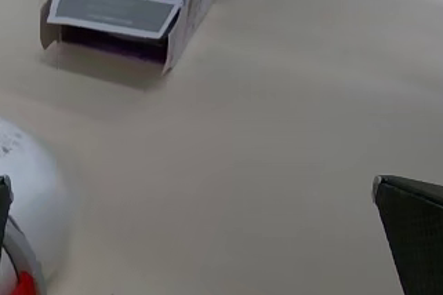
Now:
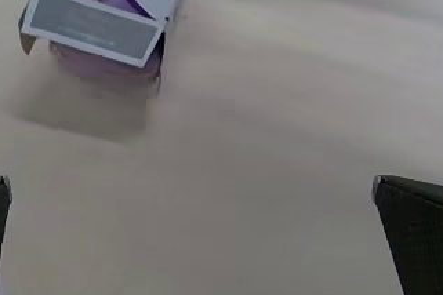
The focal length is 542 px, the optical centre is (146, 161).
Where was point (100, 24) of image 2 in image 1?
moved
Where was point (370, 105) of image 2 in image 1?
[372, 25]
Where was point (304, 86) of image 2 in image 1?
[308, 10]
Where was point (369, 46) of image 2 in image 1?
out of view
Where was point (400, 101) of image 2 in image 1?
[400, 20]
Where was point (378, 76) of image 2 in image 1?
[377, 0]
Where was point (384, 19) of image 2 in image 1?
out of view
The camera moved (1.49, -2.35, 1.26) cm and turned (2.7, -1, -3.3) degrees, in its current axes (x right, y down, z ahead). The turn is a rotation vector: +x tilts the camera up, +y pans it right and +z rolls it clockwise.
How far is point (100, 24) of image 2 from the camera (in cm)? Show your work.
Same point in image 1: it moved, so can't triangulate
Estimated depth ≈ 22.7 cm
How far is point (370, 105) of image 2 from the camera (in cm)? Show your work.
Same point in image 1: (372, 25)
Lens distortion: small
Corrected for the turn = (372, 25) rotated by (-2.7, 1, 3.3) degrees = (388, 64)
Shift in y = 64 - 105 = -41 px
Pixels from centre = 64 - 161 = -97 px
Depth = (focal length * move down - pixels from centre * move ahead) / shift = (542 * (-2.35) - (-97) * 1.26) / (-41) = (-1273.7 - (-122.22)) / (-41) = -1151.48 / (-41) = 28.1 cm
